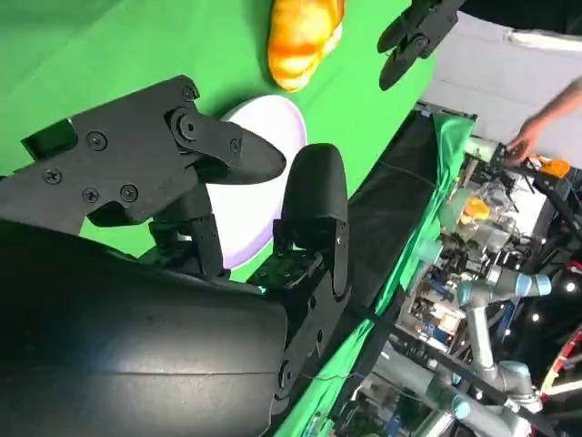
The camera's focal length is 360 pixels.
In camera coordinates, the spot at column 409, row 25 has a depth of 23.7 cm.
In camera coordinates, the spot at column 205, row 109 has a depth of 31.2 cm.
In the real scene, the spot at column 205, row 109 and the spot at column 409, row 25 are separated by 17.5 cm, point to point.
